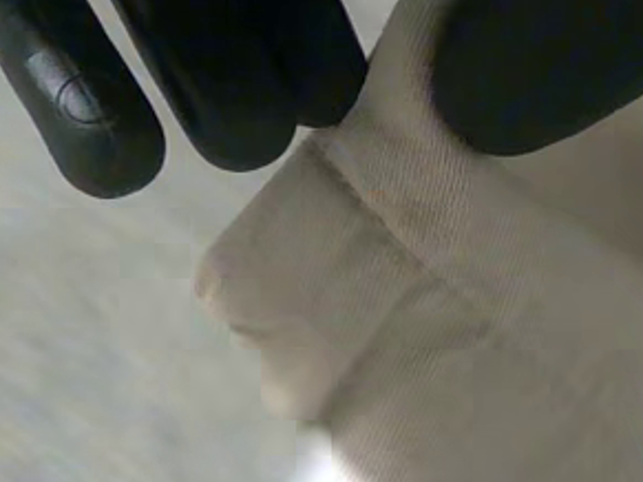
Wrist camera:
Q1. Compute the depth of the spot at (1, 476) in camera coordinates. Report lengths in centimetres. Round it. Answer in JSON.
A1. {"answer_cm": 61}

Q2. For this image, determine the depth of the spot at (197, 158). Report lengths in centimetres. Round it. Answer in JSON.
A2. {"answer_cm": 64}

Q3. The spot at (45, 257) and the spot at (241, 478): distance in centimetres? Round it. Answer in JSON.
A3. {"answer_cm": 21}

